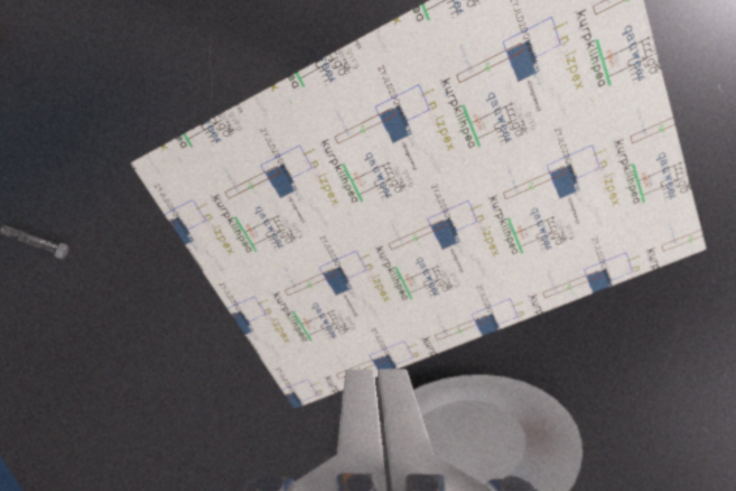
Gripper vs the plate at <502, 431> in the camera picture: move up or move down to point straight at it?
down
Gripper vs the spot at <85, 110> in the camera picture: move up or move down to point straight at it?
up
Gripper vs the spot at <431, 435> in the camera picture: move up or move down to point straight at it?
down
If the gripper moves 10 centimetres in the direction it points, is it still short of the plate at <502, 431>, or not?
yes
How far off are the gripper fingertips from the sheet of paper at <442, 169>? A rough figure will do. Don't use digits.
twenty-three centimetres
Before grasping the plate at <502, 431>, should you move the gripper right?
yes
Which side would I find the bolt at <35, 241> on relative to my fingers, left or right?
left
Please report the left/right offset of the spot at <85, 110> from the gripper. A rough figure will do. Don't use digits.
sixteen centimetres to the left
